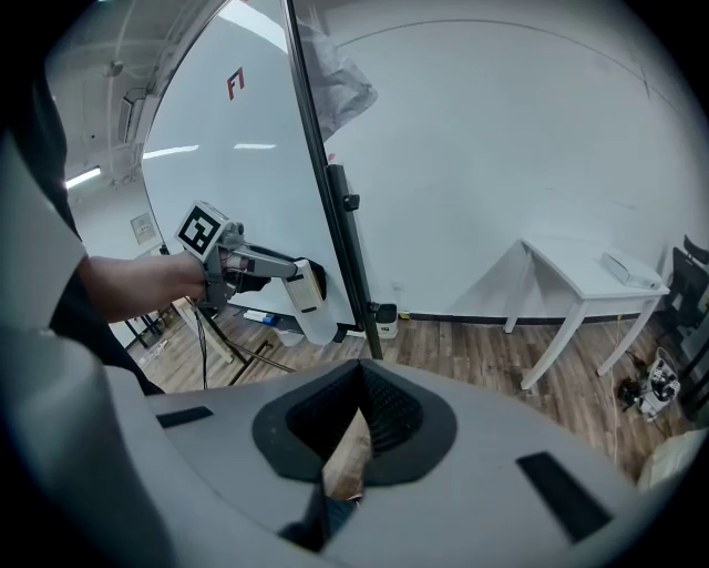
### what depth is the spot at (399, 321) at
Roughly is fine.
Roughly 150 centimeters.

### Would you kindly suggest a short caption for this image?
Working at a whiteboard with a handheld gripper

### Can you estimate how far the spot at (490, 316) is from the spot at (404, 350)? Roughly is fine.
78 centimeters or so.

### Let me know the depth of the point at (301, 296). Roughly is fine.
Maybe 31 centimeters.

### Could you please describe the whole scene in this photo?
A fisheye view shows an indoor room with a wood-look floor, white walls and a large whiteboard on a stand. On the left, a person's arm extends toward the board with a gripper-like device that carries a black-and-white marker. A white table stands against the wall on the right, with part of the camera's own grey and black gripper in the foreground.

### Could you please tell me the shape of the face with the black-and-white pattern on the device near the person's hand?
Square

